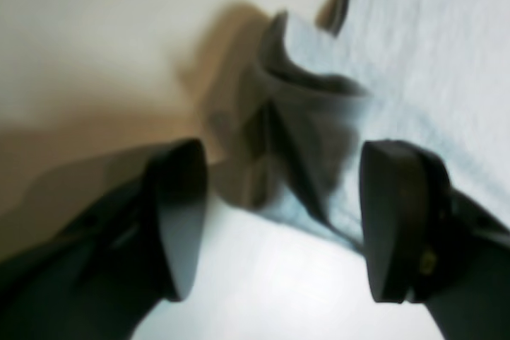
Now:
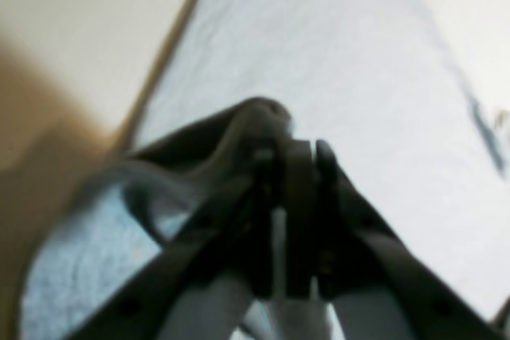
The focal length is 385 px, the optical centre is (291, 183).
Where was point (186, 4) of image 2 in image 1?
out of view
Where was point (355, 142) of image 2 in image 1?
[503, 60]
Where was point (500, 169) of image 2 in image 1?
out of view
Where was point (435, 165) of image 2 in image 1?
out of view
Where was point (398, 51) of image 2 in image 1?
out of view
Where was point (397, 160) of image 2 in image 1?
out of view
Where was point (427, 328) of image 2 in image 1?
on the gripper
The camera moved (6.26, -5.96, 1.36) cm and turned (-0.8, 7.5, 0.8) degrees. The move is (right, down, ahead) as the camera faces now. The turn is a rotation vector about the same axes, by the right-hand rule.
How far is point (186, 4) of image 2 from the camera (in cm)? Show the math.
Same point in image 1: out of view, so can't triangulate
Estimated depth ≈ 17.0 cm
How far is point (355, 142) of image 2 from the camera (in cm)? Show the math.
Same point in image 1: (503, 60)
Lens distortion: small
Without the rotation = (503, 60) rotated by (0.8, -7.5, -0.8) degrees = (441, 59)
Parallax in x = 441 − 355 = 86 px
Pixels from centre = 441 − 291 = 150 px
Depth = (focal length × move right − pixels from centre × move ahead) ÷ parallax = (385 × 6.26 − 150 × 1.36) ÷ 86 = (2410.1 − 204) ÷ 86 = 2206.1 ÷ 86 = 25.7 cm
